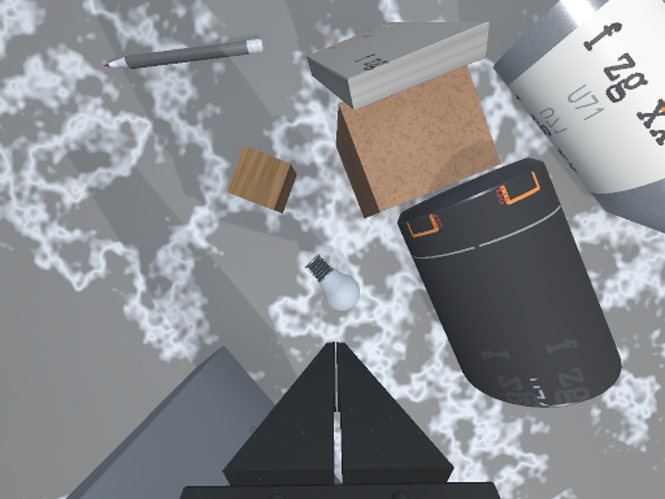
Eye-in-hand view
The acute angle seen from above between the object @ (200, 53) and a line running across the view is 7 deg.
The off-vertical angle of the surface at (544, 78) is 15 deg.
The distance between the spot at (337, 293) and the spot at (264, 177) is 0.082 meters.
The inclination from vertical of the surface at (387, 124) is 90 deg.
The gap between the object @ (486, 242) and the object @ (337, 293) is 0.038 meters.
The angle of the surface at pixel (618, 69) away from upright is 55 deg.
